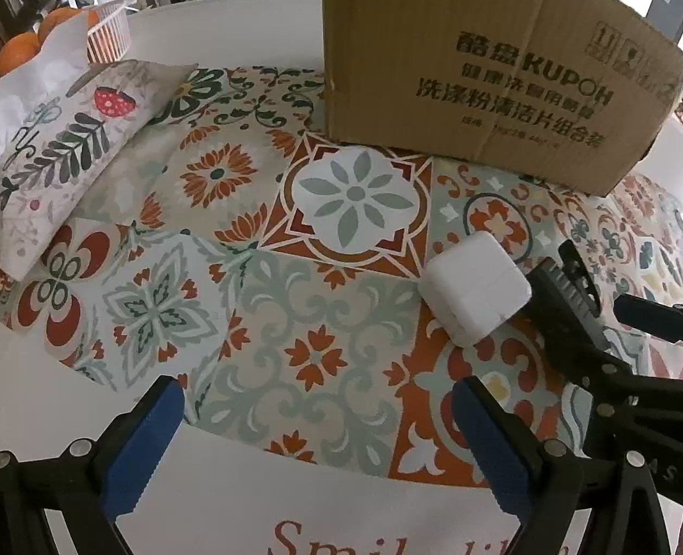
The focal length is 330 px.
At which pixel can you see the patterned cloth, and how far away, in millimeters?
(321, 297), 168 millimeters

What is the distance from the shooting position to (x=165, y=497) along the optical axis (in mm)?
121

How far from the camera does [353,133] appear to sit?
199 mm

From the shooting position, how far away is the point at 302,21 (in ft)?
1.04

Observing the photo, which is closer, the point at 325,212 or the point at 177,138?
the point at 325,212

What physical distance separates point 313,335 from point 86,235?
0.583ft

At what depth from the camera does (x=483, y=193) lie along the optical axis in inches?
7.94

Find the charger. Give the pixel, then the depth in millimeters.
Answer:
(475, 295), 141 millimeters

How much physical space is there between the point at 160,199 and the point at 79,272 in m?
0.07

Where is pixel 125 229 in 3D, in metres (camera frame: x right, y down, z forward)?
(-0.142, -0.033, 0.184)

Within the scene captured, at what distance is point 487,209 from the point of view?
0.644ft

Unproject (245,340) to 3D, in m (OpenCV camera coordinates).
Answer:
(-0.047, 0.031, 0.157)

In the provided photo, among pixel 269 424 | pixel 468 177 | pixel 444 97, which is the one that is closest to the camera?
pixel 269 424

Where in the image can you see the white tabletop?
(25, 405)

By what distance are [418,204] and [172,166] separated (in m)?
0.17

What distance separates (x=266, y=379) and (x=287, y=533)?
7.8 cm

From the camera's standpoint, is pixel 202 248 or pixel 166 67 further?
pixel 166 67

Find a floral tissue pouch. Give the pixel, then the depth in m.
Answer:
[68,152], 0.161 m

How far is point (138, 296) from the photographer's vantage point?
165 millimetres

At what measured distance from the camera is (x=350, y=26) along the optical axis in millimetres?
129

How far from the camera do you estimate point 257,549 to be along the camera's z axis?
0.372 feet
